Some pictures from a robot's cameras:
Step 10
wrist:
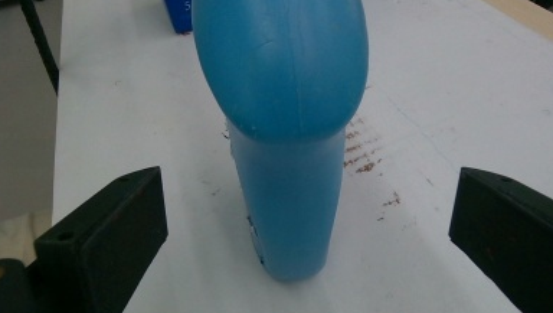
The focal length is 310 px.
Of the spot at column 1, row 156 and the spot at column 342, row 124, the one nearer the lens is the spot at column 342, row 124.
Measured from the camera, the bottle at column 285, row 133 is 8 cm away.
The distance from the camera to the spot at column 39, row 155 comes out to 118 cm.
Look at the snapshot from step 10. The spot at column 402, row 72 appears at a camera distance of 31 cm.
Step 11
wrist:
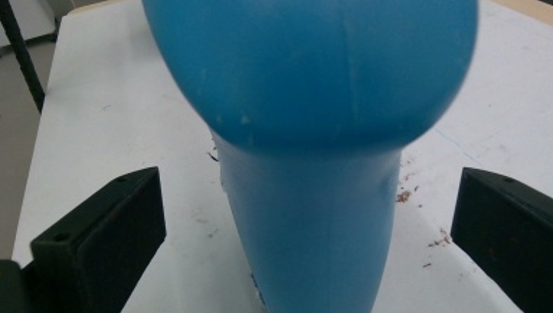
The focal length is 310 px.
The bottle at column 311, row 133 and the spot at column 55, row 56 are 45 cm apart.
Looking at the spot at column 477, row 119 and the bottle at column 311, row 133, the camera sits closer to the bottle at column 311, row 133.
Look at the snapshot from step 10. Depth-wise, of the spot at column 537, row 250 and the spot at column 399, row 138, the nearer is the spot at column 537, row 250.
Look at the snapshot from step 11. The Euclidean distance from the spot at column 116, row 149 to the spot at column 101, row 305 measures 21 cm.
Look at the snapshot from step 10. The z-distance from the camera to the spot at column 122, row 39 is 38 cm.
